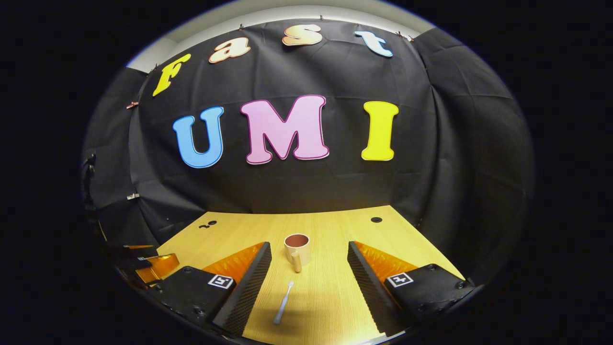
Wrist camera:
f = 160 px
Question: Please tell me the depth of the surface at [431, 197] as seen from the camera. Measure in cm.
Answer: 65.5cm

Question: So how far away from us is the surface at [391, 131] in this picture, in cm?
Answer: 59.8cm

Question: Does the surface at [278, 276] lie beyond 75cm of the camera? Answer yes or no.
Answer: no

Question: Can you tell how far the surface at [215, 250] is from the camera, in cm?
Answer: 46.4cm

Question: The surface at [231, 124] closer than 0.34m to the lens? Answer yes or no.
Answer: no

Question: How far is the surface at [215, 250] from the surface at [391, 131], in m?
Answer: 0.945m

